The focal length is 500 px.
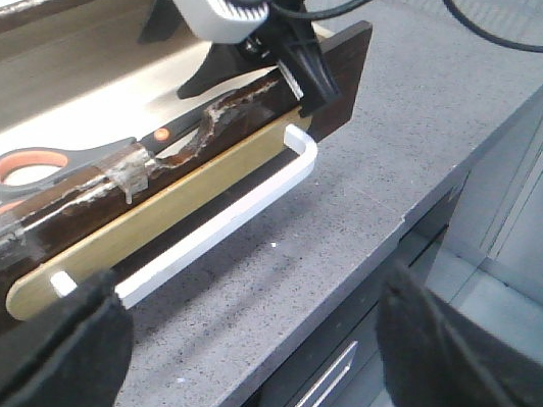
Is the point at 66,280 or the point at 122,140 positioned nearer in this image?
the point at 66,280

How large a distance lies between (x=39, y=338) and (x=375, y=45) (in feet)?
2.178

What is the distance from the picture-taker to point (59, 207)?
207mm

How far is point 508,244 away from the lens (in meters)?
1.301

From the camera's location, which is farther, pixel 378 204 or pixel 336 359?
pixel 336 359

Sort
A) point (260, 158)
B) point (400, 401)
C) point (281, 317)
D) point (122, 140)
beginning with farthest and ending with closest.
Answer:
point (281, 317), point (122, 140), point (260, 158), point (400, 401)

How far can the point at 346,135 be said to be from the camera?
541mm

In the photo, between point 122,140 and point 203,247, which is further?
point 122,140

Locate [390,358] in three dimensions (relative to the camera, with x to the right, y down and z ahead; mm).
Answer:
(25, 33, 109)

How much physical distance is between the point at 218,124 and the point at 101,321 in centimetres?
17.3

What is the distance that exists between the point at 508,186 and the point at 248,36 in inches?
41.69

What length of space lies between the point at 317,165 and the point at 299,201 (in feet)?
0.179

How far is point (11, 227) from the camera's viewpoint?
0.642 ft

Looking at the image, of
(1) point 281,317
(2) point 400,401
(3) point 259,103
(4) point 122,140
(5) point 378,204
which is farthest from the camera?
(5) point 378,204

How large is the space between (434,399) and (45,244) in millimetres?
174

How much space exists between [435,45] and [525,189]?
0.635 meters

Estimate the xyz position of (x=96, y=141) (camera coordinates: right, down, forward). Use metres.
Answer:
(-0.118, -0.042, 0.335)

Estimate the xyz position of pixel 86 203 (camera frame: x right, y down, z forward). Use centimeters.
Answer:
(-8.0, 0.0, 21.5)

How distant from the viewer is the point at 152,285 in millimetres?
229

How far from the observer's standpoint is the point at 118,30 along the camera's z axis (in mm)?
345

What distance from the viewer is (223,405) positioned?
34.6cm

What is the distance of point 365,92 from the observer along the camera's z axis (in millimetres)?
598

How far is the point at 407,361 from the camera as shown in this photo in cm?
10.0
